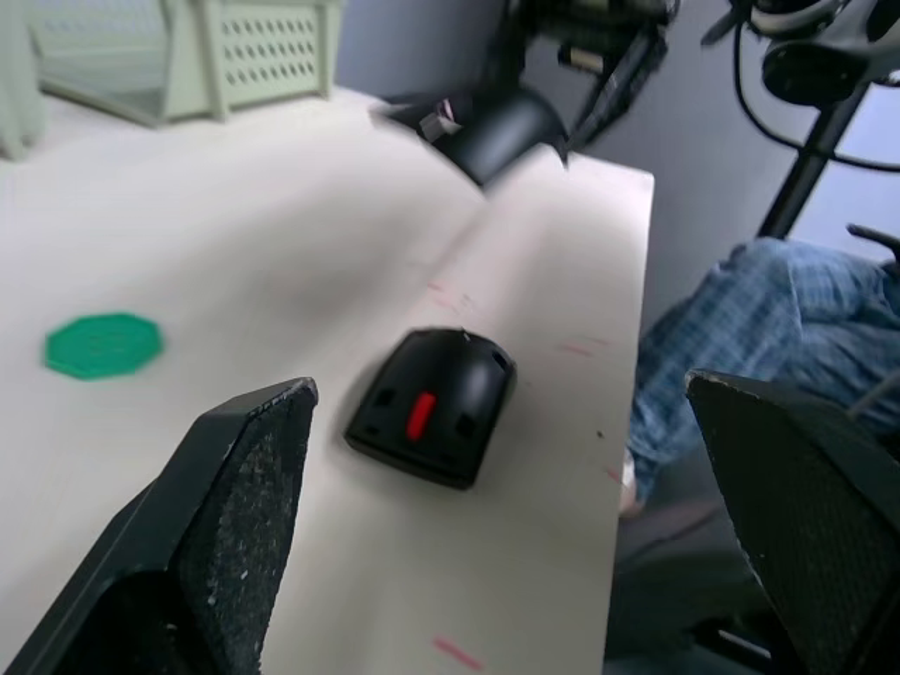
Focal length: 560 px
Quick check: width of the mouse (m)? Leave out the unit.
0.055

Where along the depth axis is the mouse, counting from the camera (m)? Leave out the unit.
0.222

